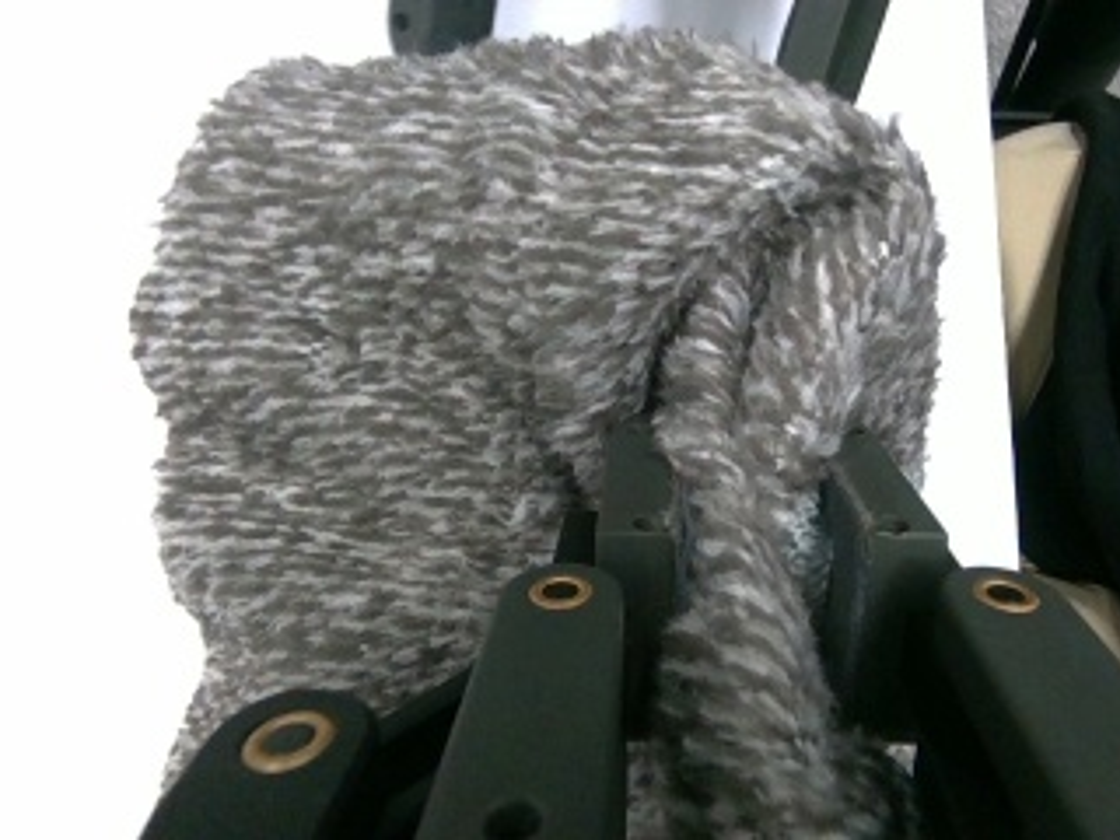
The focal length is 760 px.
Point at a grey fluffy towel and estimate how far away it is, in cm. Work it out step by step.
Position in the image: (502, 236)
Edges: (161, 413), (920, 446)
Span in pixels = √((920 - 161)² + (446 - 413)²) = 760 px
Real span ≈ 10.4 cm
Distance = focal length · real span / span in pixels = 760 · 10.4 / 760 = 10.4 cm
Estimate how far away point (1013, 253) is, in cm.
29.9
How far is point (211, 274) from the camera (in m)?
0.103
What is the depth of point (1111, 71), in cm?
44.6
